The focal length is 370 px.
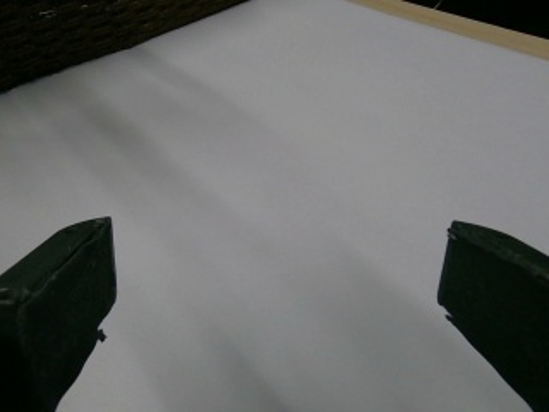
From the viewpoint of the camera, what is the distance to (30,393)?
0.06m

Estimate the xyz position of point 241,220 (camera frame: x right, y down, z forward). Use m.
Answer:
(-0.021, 0.009, 0.226)

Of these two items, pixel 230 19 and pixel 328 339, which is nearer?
pixel 328 339

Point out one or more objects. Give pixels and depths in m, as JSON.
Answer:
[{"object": "basket", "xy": [48, 33], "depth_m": 0.322}]

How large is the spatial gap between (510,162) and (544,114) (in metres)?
0.07

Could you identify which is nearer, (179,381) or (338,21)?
(179,381)

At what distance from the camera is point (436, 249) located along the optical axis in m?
0.21

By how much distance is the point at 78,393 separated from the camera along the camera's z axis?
0.16 metres

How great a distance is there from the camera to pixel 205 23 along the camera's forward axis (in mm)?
414

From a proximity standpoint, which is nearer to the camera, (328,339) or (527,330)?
(527,330)

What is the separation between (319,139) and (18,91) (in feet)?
0.93

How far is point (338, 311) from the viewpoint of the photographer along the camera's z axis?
7.43 inches

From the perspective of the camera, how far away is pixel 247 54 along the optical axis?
1.194 ft

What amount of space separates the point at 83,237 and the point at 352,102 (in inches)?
10.49

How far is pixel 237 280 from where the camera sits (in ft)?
0.65

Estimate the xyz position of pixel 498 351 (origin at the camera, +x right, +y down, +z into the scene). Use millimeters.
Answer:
(45, 29, 79)

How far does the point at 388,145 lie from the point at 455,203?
6.2 cm

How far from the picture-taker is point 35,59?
1.071 feet
